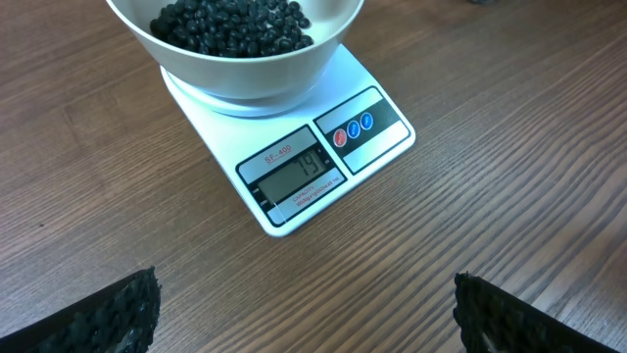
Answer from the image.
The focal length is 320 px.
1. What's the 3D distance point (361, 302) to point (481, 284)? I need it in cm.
Around 15.9 cm.
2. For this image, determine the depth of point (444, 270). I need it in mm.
Around 250 mm.
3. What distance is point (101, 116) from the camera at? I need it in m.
Around 0.261 m.
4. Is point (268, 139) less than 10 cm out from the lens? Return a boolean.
False
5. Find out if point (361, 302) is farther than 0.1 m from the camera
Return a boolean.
True
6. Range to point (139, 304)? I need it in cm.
Around 8.5 cm.
